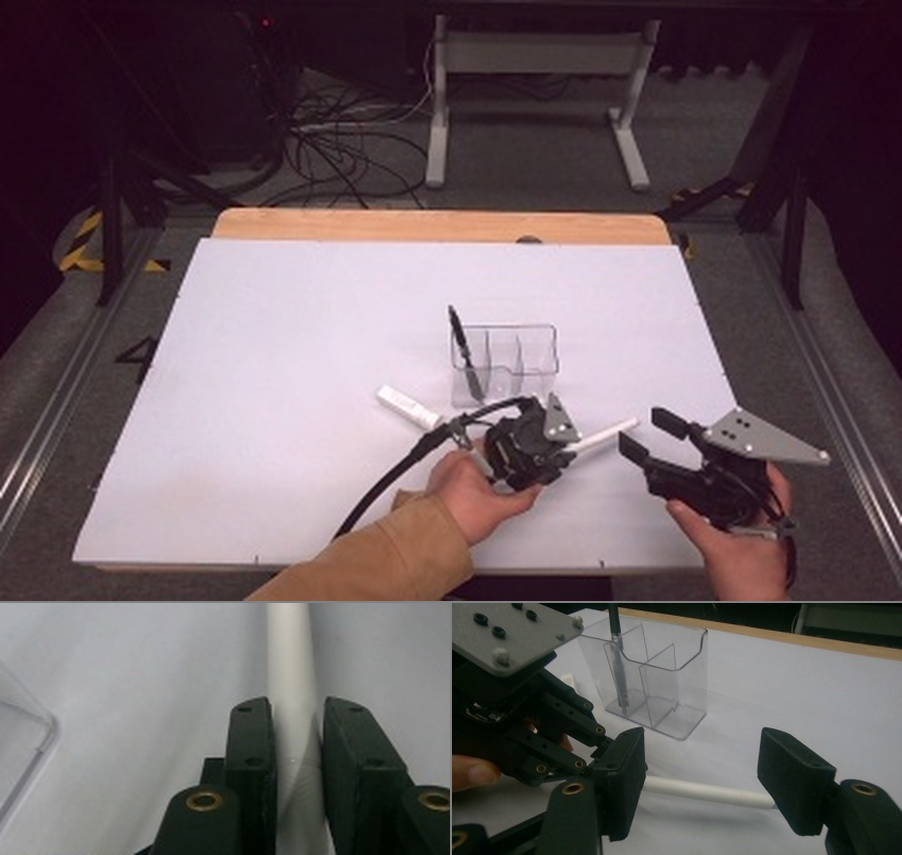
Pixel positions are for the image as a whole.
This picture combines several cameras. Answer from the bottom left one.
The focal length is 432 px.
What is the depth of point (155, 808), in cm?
13.3
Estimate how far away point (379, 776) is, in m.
0.077
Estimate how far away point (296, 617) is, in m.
0.111
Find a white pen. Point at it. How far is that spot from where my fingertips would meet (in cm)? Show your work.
Where the fingertips would meet: pixel (286, 737), depth ≈ 10.8 cm
White pen: pixel (290, 667), depth ≈ 10.3 cm
Forward = object depth - fingertip depth = 10.3 - 10.8 = -0.5 cm
Right of the fingertips ≈ 0.1 cm
Down from the fingertips ≈ -1.7 cm
Straight-line distance = √(forward² + right² + down²) = √((-0.5)² + 0.1² + (-1.7)²) = 1.8 cm
